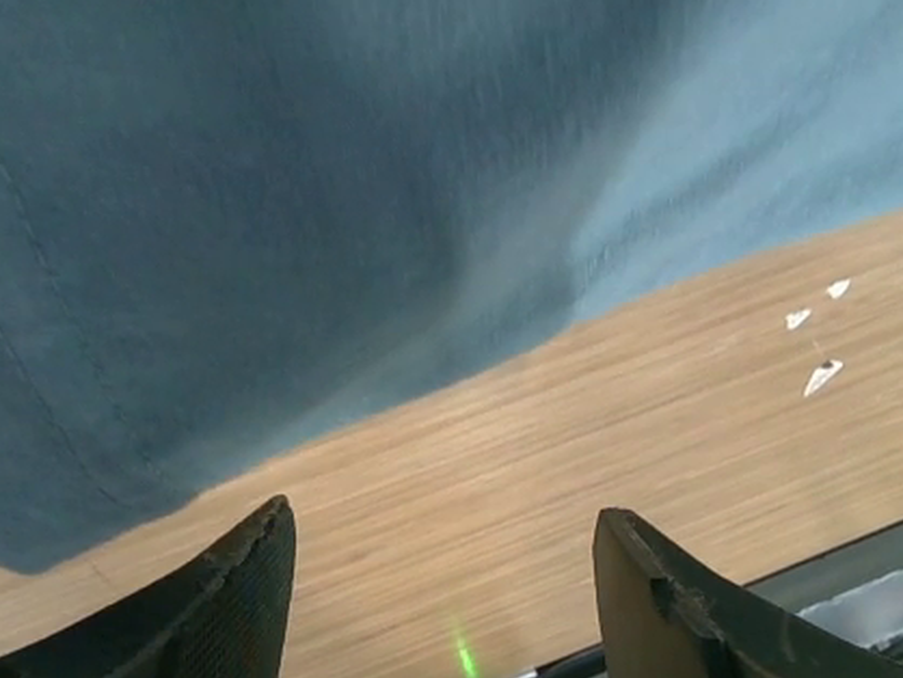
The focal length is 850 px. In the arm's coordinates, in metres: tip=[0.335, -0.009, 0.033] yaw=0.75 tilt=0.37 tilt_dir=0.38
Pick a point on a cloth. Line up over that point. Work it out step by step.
Cloth: at (171, 180)
Spot straight below the gripper: (408, 409)
Gap right in the picture ≈ -0.026 m
Gap up in the picture ≈ 0.071 m
Picture right, in the arm's axes = (cos(yaw), sin(yaw)) = (cos(0.75), sin(0.75)) = (0.732, 0.682)
Picture up, in the arm's axes = (-sin(yaw), cos(yaw)) = (-0.682, 0.732)
Move = gap right × picture right + gap up × picture up = -0.026 × (0.732, 0.682) + 0.071 × (-0.682, 0.732) = (-0.067, 0.034) m
New position = tip + move = (0.335, -0.009) + (-0.067, 0.034) = (0.268, 0.025) m
Length of the move = √((-0.067)² + 0.034²) = 0.075 m
Already lined up (within 0.02 m)? 0.075 ≥ 0.02, so no
